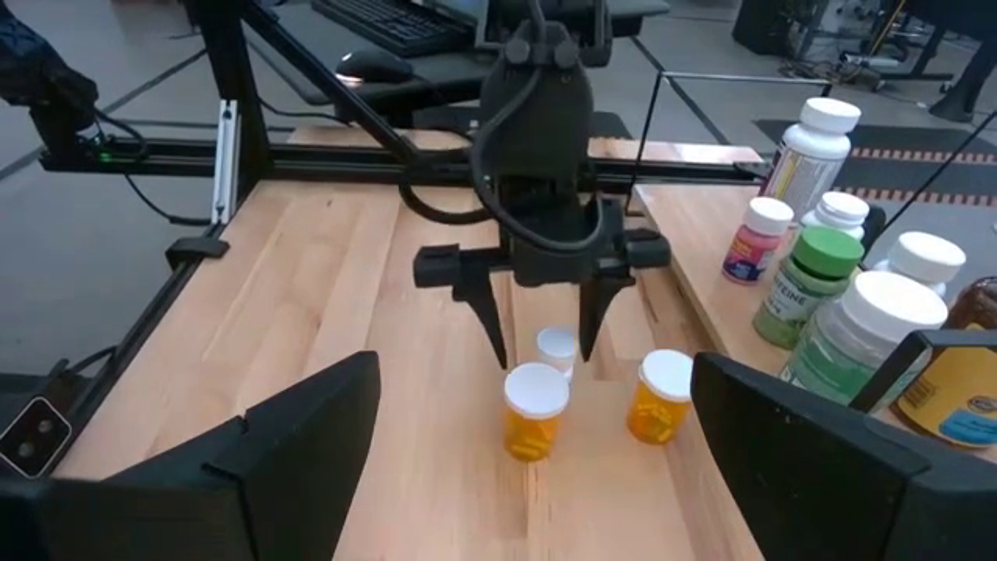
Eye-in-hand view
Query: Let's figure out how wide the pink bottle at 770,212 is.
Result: 3.5 centimeters
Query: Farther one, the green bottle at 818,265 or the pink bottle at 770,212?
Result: The pink bottle
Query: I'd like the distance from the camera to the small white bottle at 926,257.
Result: 37.9 centimeters
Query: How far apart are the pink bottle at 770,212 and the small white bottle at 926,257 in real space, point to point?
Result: 11.8 centimeters
